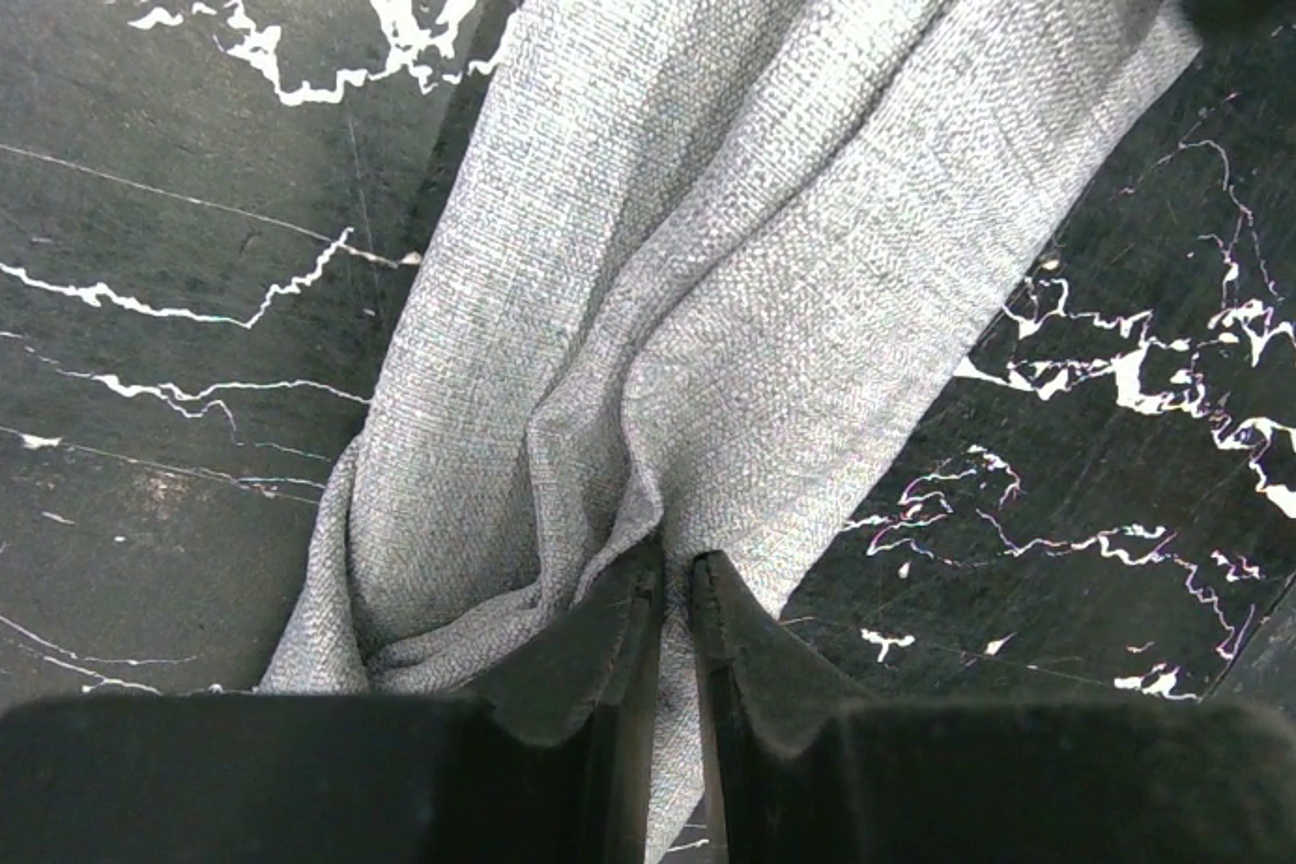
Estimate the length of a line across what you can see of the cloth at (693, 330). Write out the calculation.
Physical size ≈ 9.1 cm
Edge pixels: (466, 160), (881, 470)
Size in the image = √((881 - 466)² + (470 - 160)²) = 518 px
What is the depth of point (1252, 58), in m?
0.16
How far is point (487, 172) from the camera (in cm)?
11.6
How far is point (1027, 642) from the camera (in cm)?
20.8
